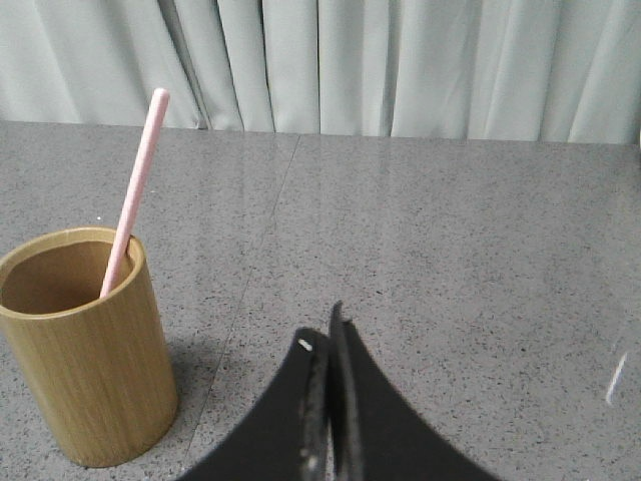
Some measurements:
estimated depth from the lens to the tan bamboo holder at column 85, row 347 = 260 mm
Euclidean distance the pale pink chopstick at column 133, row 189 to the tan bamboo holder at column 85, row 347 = 88 mm
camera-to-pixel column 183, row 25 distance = 684 mm
